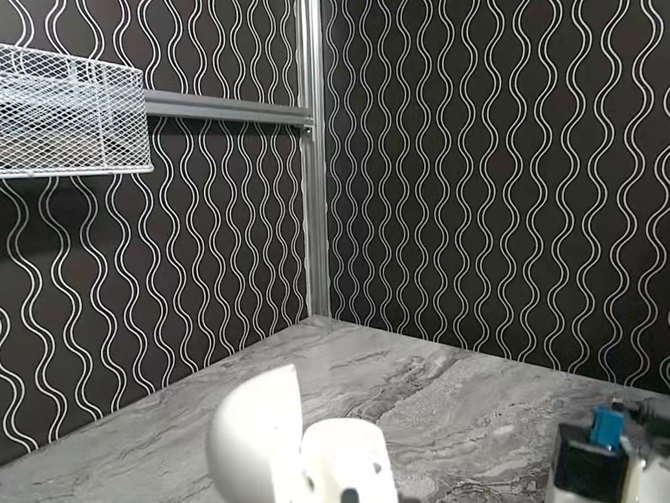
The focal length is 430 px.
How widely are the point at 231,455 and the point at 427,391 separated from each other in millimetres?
585

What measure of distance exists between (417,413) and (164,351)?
41.2 centimetres

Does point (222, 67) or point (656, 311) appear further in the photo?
point (222, 67)

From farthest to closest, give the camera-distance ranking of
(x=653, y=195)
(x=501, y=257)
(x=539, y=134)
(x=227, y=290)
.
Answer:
1. (x=227, y=290)
2. (x=501, y=257)
3. (x=539, y=134)
4. (x=653, y=195)

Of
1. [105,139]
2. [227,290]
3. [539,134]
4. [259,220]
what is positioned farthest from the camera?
[259,220]

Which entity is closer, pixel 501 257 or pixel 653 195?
pixel 653 195

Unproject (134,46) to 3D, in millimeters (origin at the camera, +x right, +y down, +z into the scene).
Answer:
(-281, -268, 645)

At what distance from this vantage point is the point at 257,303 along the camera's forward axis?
0.87m

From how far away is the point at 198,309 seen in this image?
0.76 m

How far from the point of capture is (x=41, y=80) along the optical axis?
433mm

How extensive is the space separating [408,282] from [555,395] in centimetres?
34.0

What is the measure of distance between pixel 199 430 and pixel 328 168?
0.57 metres

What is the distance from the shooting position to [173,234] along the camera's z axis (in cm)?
71.5

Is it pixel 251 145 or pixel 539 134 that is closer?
pixel 539 134

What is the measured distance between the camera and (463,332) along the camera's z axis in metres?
0.81

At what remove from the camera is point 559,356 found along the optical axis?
2.322 ft

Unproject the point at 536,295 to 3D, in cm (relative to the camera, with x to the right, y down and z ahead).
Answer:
(33.9, 7.0, 71.4)

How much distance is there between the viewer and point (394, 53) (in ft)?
2.64

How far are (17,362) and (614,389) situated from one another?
0.80 metres

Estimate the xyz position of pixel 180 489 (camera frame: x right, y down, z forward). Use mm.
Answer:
(-163, 236, 454)

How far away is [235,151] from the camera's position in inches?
31.66

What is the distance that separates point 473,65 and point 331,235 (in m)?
0.42

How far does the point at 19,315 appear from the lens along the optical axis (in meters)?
0.55
